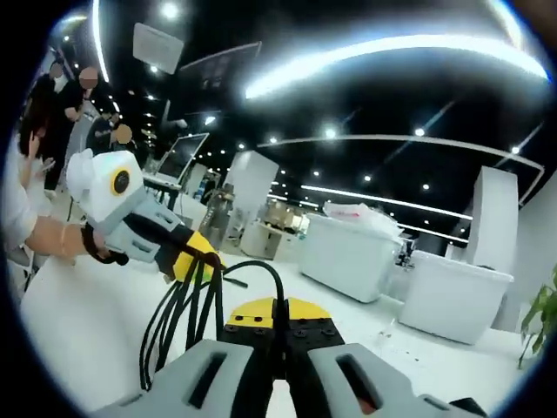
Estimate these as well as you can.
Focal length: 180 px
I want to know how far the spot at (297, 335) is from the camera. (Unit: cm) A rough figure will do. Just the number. 6
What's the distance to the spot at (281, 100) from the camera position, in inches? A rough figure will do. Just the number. 116
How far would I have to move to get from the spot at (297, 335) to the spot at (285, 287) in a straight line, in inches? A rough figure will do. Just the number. 21
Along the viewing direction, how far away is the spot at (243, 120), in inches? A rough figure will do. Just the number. 158
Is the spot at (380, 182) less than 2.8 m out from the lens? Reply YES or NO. NO.
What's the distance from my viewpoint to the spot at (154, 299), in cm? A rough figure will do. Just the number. 22
